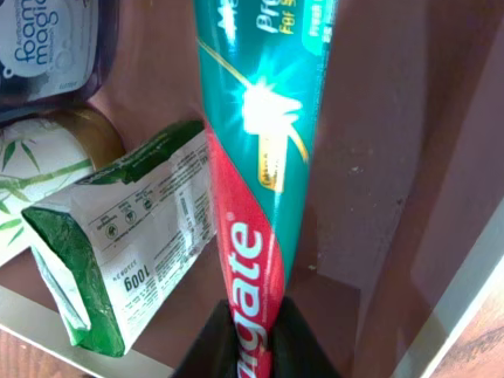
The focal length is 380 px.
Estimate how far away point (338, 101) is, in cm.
15.1
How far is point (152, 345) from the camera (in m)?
0.139
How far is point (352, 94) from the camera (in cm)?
14.8
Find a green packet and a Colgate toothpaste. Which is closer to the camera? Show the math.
Green packet: pixel (123, 227), depth ≈ 11.8 cm
Colgate toothpaste: pixel (267, 157), depth ≈ 6.4 cm
Depths: 6.4 < 11.8
Closer: Colgate toothpaste
